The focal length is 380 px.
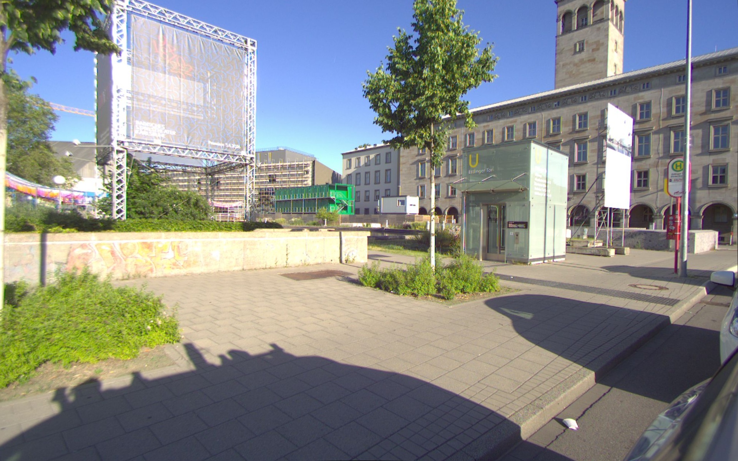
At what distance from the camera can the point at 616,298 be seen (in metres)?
7.39

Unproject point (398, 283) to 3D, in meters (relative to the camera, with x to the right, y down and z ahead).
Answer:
(0.67, 1.08, 7.46)

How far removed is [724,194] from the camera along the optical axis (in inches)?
1663

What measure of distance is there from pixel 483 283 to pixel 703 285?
5.68 metres

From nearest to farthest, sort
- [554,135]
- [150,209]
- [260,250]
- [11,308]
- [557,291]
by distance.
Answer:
[11,308], [557,291], [260,250], [150,209], [554,135]

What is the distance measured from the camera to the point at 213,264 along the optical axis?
352 inches

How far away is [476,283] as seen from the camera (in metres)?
7.68

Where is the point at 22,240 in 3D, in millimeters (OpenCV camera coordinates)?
(-6025, 238, 6733)

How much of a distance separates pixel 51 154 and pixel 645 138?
88874 mm

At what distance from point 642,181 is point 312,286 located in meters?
55.1

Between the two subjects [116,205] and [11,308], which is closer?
[11,308]

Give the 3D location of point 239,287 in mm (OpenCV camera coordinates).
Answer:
(-2327, 1112, 7144)

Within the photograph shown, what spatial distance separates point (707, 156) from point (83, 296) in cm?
5805

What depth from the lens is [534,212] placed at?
525 inches

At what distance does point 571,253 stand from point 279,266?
1407 centimetres

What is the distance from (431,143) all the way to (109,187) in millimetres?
13321

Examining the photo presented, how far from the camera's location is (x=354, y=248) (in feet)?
39.0

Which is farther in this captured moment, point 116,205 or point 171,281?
point 116,205

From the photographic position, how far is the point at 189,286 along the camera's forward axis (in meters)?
7.08

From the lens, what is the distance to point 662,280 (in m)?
9.68

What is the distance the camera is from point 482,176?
576 inches

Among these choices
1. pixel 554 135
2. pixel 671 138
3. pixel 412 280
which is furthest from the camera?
pixel 554 135

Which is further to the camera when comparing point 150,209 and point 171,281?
point 150,209
